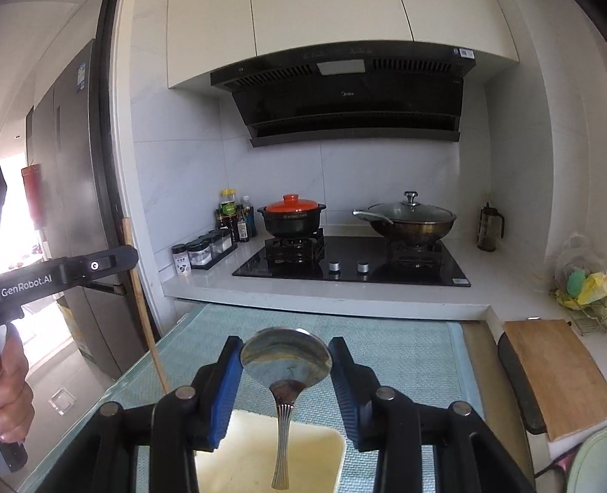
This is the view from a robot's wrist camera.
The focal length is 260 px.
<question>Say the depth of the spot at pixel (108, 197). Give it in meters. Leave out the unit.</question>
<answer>0.682</answer>
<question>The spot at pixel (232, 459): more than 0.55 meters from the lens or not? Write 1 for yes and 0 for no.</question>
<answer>0</answer>
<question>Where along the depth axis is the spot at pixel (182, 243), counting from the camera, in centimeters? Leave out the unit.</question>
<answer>90.8</answer>
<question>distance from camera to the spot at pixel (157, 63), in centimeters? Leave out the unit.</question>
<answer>70.5</answer>
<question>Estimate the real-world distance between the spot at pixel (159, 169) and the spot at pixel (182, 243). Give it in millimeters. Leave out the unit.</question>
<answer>292</answer>
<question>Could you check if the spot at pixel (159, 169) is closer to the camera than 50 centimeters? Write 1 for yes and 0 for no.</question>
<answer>0</answer>
